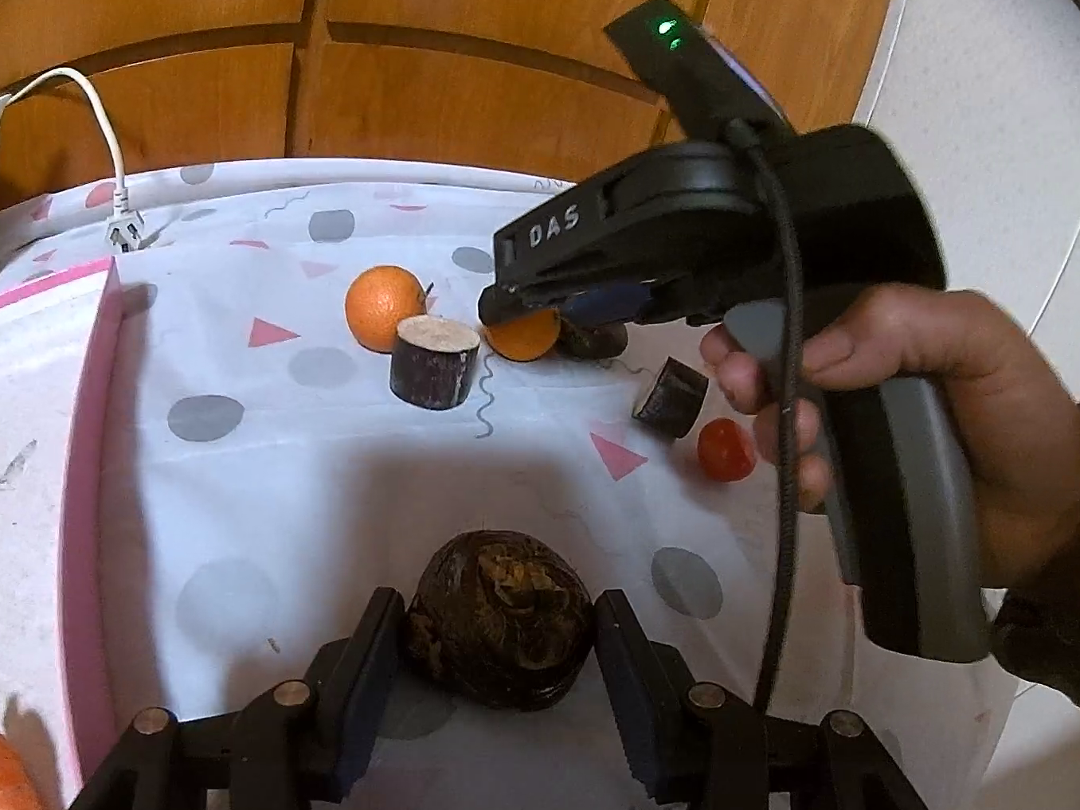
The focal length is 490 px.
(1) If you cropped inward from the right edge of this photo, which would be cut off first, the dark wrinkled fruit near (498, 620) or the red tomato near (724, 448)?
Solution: the red tomato
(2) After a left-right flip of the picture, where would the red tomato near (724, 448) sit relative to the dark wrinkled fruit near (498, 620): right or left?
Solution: left
